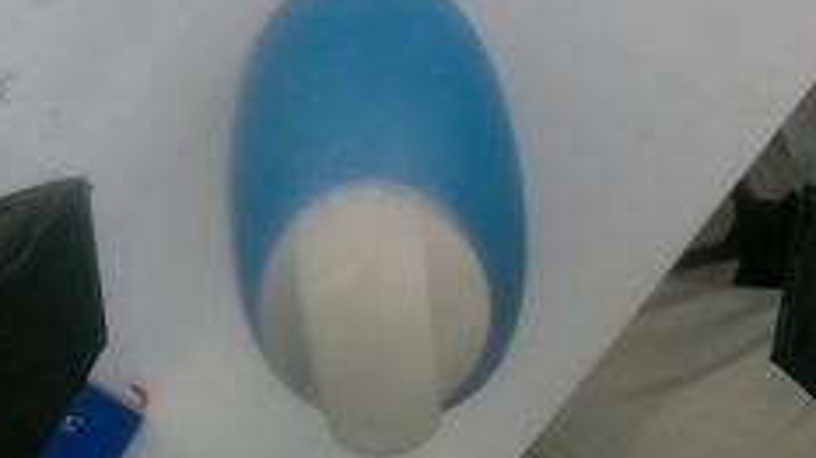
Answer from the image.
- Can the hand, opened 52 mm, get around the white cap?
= Yes.
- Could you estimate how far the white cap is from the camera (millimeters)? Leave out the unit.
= 99
